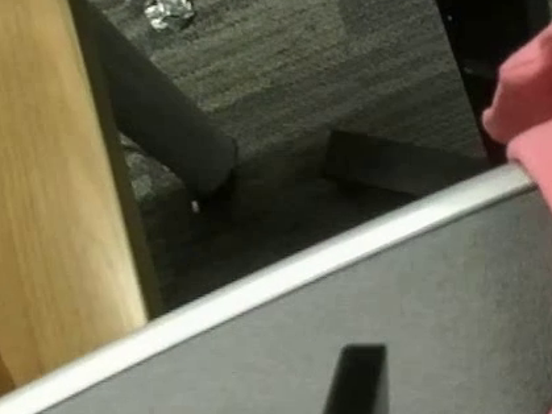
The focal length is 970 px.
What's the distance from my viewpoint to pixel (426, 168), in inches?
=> 51.4in or so.
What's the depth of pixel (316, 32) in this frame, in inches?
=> Pixel (316, 32) sits about 59.6in away.
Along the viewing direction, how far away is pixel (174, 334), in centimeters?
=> 22.6cm, roughly.
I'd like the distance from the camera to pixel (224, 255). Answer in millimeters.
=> Its depth is about 1448mm.
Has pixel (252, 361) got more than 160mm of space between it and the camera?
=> yes
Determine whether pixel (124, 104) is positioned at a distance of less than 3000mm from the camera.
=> yes
